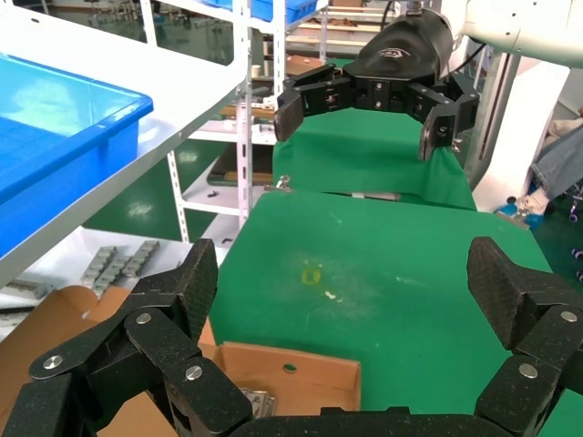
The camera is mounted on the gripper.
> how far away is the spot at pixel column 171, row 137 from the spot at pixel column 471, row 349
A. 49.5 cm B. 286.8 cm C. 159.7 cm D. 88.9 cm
A.
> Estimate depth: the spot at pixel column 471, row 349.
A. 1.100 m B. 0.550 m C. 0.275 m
B.
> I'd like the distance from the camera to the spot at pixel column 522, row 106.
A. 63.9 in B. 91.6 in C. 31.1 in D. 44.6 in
A.
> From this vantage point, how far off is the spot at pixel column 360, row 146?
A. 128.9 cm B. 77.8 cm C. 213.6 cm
A.
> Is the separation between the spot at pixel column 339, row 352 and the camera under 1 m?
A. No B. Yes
B.
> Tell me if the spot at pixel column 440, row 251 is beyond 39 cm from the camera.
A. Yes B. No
A.
